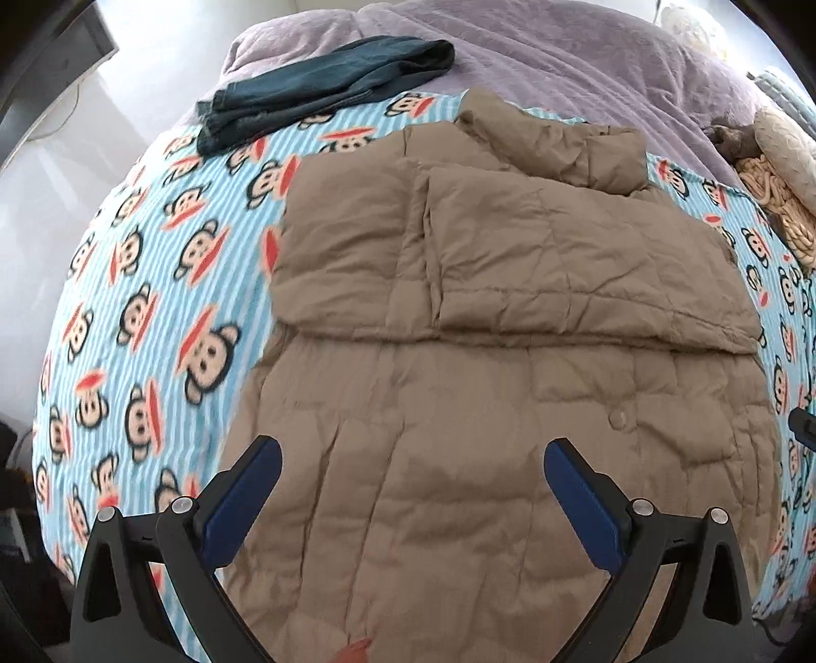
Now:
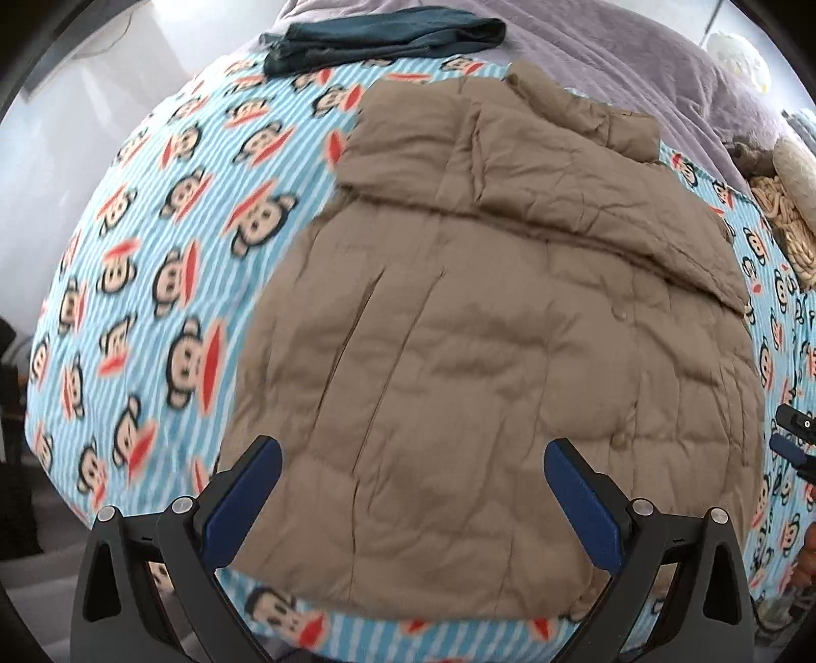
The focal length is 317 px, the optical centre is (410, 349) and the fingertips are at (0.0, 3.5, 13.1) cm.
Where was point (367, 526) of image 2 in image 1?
out of view
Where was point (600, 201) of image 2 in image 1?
[590, 283]
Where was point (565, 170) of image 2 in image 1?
[543, 246]
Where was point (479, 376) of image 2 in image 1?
[455, 538]
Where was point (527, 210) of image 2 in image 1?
[499, 320]
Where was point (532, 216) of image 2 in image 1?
[506, 326]
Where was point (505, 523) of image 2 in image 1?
[495, 655]
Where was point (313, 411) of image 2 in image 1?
[297, 576]
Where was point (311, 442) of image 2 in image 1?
[300, 602]
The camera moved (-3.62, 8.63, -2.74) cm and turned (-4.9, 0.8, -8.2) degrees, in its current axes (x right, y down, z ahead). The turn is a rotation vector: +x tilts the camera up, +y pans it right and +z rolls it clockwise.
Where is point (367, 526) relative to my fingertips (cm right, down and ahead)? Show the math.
In image 1: out of view, so can't triangulate
Depth by eye ≈ 17.9 cm
Right of the camera ≈ -2.8 cm
Down from the camera ≈ 11.4 cm
From the fingertips = (right, down, depth) − fingertips = (-2.8, 11.4, 17.9) − (0.0, 3.5, 13.1) = (-2.8, 7.9, 4.8) cm
If I closed now, would that point be between the fingertips? no
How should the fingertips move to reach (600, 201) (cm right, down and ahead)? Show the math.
In image 1: (590, 283)
Lens distortion: too large to triangulate
Depth by eye ≈ 22.8 cm
Right of the camera ≈ 17.3 cm
Down from the camera ≈ -13.5 cm
From the fingertips = (right, down, depth) − fingertips = (17.3, -13.5, 22.8) − (0.0, 3.5, 13.1) = (17.3, -17.0, 9.7) cm
If I closed now, would that point be between the fingertips? no
